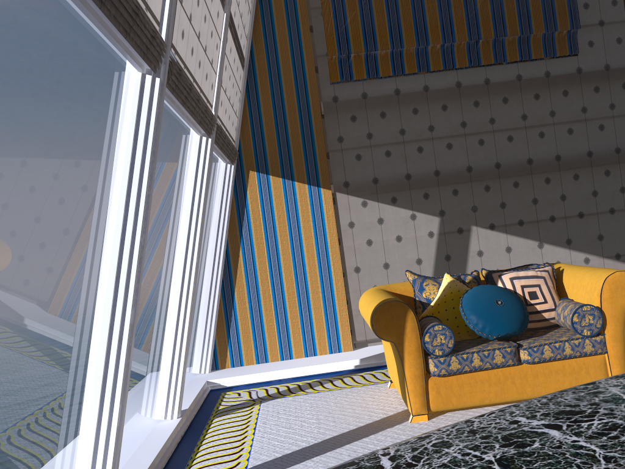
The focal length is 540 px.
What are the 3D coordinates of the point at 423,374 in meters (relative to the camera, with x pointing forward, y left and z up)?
(3.57, -0.66, -0.88)

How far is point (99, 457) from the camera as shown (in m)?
2.54

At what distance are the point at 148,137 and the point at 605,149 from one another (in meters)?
5.06

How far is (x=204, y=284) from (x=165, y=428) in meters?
8.24

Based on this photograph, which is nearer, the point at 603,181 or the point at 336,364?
the point at 336,364

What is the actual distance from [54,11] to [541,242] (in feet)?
79.9

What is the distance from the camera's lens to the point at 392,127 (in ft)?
18.7

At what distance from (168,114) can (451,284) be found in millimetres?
22619

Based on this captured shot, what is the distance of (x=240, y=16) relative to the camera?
4.91 m

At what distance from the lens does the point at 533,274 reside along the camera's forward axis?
13.2ft

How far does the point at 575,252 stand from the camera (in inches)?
228

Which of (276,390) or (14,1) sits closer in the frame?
(276,390)

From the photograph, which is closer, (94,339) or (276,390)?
(276,390)

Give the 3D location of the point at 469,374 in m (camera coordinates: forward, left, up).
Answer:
(3.59, -0.97, -0.89)

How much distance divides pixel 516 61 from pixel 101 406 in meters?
5.16

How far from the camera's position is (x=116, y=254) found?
8.33 ft

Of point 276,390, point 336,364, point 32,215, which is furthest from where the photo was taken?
point 32,215

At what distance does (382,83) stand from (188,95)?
3029 mm

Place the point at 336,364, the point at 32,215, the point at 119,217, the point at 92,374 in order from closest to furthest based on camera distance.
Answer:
1. the point at 119,217
2. the point at 336,364
3. the point at 92,374
4. the point at 32,215

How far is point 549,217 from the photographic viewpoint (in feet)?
19.0

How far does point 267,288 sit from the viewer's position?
5.60 m

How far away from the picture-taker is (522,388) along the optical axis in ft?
11.8

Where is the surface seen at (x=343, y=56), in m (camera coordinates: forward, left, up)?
(5.59, -0.20, 1.90)
